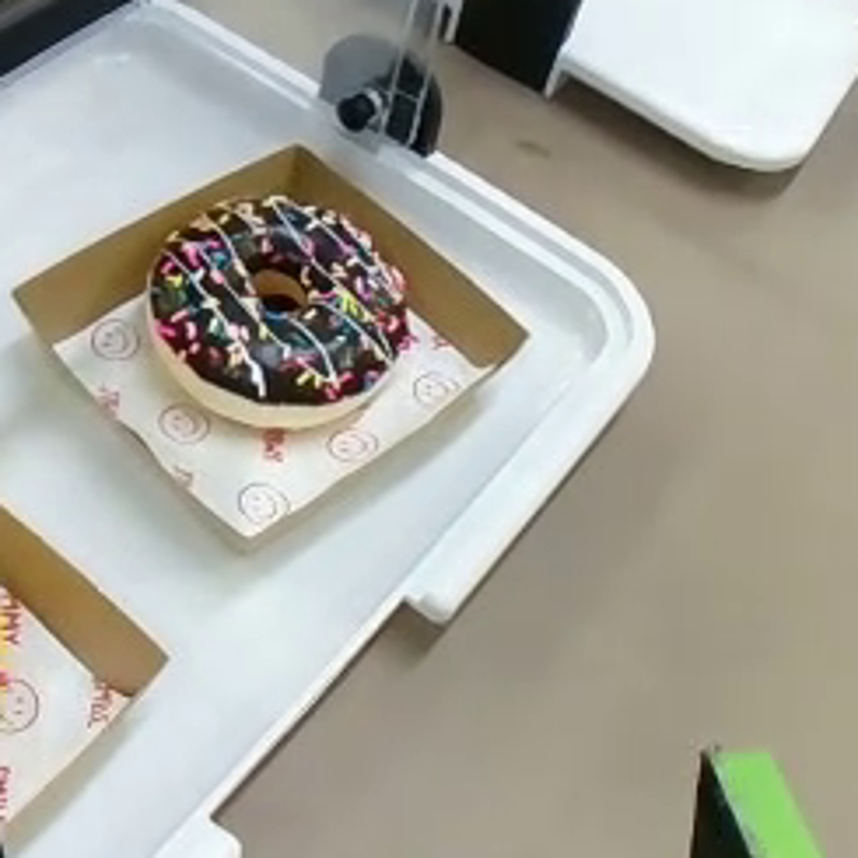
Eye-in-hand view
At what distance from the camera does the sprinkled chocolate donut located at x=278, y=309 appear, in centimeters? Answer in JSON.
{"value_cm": 44.8}
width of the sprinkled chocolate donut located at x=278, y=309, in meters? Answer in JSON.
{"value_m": 0.090}
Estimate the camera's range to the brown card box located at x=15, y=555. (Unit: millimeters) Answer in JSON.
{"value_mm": 387}
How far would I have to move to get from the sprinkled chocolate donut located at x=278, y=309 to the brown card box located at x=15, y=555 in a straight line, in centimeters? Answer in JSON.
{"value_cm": 12.9}
